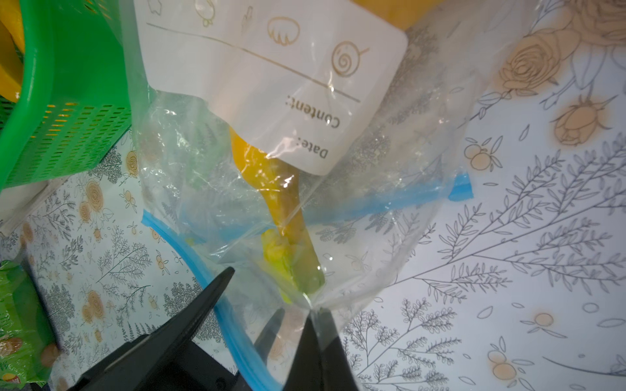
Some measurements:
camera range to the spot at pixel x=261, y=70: 0.088 meters
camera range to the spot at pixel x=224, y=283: 0.140 meters
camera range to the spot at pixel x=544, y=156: 0.123 meters
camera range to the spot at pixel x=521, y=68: 0.122 meters
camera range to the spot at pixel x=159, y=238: 0.266 meters
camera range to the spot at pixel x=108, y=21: 0.169 meters
